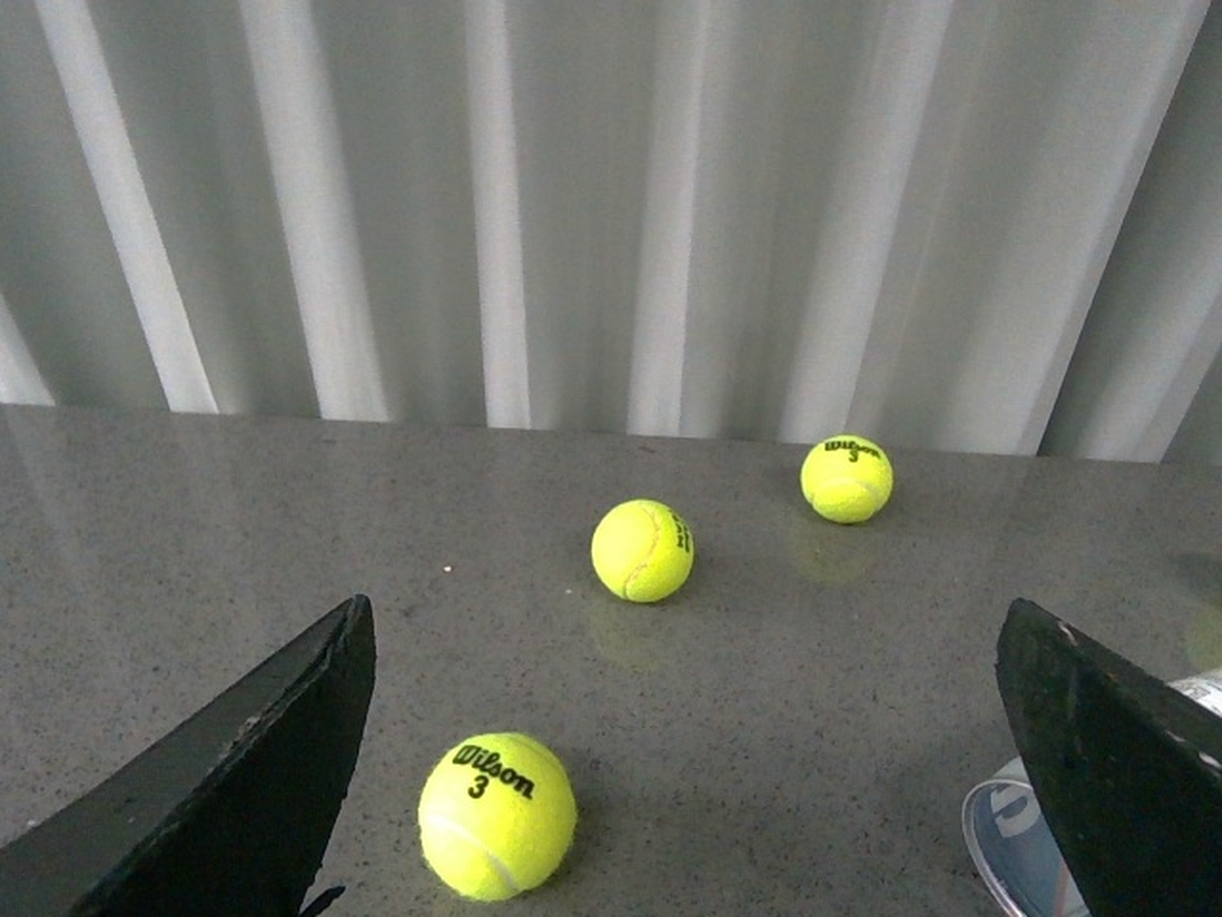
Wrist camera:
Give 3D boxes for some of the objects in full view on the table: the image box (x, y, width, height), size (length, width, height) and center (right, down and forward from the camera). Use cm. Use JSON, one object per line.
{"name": "yellow tennis ball", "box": [418, 734, 159, 168], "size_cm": [6.3, 4.9, 6.4], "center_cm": [-4.8, 16.3, 32.4]}

